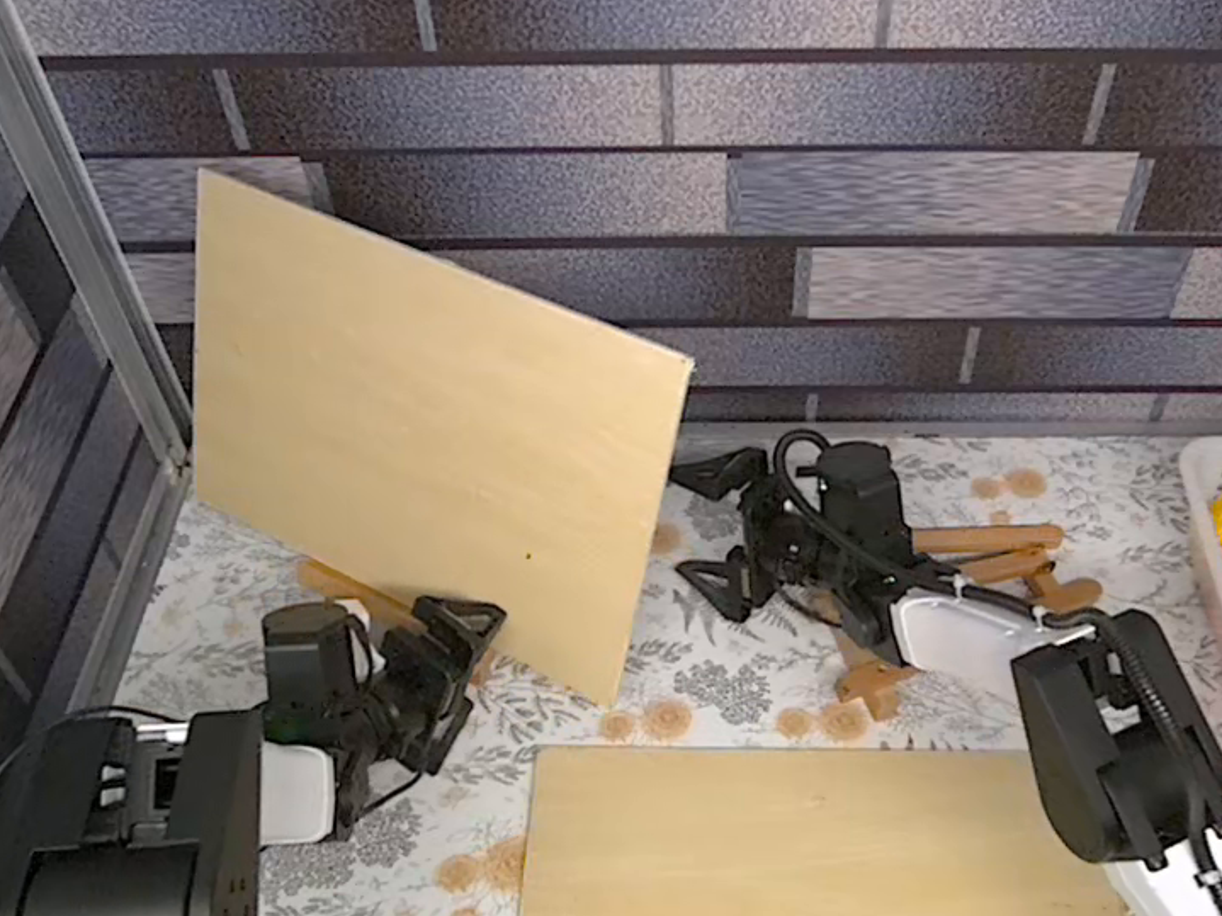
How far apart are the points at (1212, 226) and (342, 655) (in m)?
0.833
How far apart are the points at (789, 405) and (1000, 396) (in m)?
0.216
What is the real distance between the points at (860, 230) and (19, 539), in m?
0.760
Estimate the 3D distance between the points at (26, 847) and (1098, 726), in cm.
54.9
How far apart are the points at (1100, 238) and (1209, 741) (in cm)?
55.5
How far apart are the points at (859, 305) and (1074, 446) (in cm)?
26.4
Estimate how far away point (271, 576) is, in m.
1.125
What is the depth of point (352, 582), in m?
1.049
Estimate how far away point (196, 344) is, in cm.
104.3
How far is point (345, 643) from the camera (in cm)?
83.6
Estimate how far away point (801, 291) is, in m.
1.155
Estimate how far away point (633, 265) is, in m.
1.128
